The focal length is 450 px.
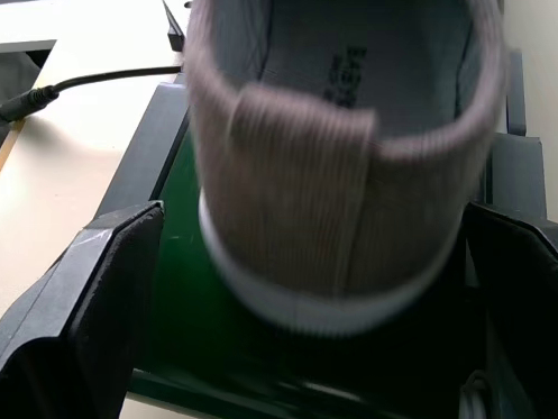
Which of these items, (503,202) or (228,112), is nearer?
(228,112)

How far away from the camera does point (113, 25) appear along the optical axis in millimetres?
251

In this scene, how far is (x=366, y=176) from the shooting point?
63 millimetres

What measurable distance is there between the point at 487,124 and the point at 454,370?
0.165 feet

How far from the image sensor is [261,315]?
0.099 m

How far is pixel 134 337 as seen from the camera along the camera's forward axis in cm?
8.0

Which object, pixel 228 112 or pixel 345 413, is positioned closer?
pixel 228 112

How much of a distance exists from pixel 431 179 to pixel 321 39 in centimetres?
5.5

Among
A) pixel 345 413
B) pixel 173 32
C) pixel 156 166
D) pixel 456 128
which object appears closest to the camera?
pixel 456 128

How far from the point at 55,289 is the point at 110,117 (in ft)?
0.579

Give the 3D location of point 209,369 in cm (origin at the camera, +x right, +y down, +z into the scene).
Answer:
(-1.6, 3.6, 10.1)

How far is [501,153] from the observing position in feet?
0.383

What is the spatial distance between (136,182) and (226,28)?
2.20 inches

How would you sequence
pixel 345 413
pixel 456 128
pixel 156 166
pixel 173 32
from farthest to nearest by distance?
1. pixel 173 32
2. pixel 156 166
3. pixel 345 413
4. pixel 456 128

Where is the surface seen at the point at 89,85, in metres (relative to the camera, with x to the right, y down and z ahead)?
(-0.102, -0.067, 0.235)

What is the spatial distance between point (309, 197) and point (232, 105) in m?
0.018

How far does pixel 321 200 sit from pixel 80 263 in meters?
0.039

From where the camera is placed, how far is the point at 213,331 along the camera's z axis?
0.339 feet

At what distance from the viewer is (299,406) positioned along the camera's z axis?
3.61 inches

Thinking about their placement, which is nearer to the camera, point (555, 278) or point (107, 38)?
point (555, 278)

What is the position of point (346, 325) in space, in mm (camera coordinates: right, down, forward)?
(14, 24, 91)

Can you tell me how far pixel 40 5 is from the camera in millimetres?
375

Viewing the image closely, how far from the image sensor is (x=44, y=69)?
245 mm
